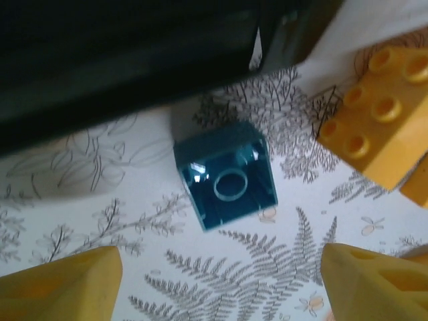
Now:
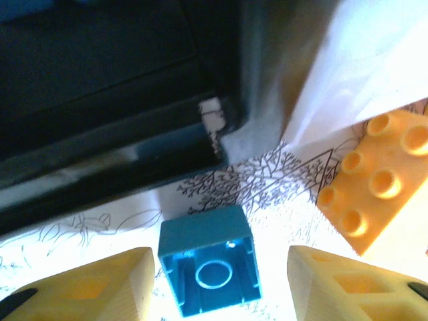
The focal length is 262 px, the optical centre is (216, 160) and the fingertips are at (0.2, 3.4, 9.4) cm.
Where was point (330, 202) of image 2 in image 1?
[332, 133]
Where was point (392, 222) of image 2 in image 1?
[391, 141]
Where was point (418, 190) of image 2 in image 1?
[415, 111]
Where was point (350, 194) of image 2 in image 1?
[352, 124]
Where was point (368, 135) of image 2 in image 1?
[370, 71]
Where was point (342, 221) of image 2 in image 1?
[345, 144]
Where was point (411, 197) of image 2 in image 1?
[410, 118]
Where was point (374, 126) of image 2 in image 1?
[375, 63]
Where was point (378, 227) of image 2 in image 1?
[378, 146]
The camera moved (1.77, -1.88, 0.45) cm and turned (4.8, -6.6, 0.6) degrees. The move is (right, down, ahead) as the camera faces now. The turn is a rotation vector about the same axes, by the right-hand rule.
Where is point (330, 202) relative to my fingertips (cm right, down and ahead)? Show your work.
In image 1: (332, 133)
Lens distortion: small
With the camera's turn undone = (332, 133) rotated by (-4.8, 6.6, -0.6) degrees = (369, 153)
Shift in y = 153 − 202 = -49 px
Pixels from centre = 153 − 160 = -7 px
Depth = (focal length × move down − pixels from centre × move ahead) / shift = (262 × (-1.88) − (-7) × 0.45) / (-49) = (-492.56 − (-3.15)) / (-49) = -489.41 / (-49) = 10.0 cm
Right of the camera = (x − centre x) × depth / focal length = (330 − 216) × 10.0 / 262 = 4.4 cm
Down from the camera = (y − centre y) × depth / focal length = (202 − 160) × 10.0 / 262 = 1.6 cm
Offset = (right, down, depth) − fingertips = (4.4, 1.6, 10.0) − (0.2, 3.4, 9.4) = (4.2, -1.8, 0.6) cm
Between the fingers? maybe
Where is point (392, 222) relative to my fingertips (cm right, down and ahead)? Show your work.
In image 1: (391, 141)
Lens distortion: small
With the camera's turn undone = (391, 141) rotated by (-4.8, 6.6, -0.6) degrees = (438, 160)
Shift in y = 160 − 222 = -62 px
Pixels from centre = 160 − 160 = 0 px
Depth = (focal length × move down − pixels from centre × move ahead) / shift = (262 × (-1.88) − 0 × 0.45) / (-62) = (-492.56 − 0) / (-62) = -492.56 / (-62) = 7.9 cm
Right of the camera = (x − centre x) × depth / focal length = (392 − 216) × 7.9 / 262 = 5.3 cm
Down from the camera = (y − centre y) × depth / focal length = (222 − 160) × 7.9 / 262 = 1.9 cm
Offset = (right, down, depth) − fingertips = (5.3, 1.9, 7.9) − (0.2, 3.4, 9.4) = (5.1, -1.5, -1.5) cm
Between the fingers? no
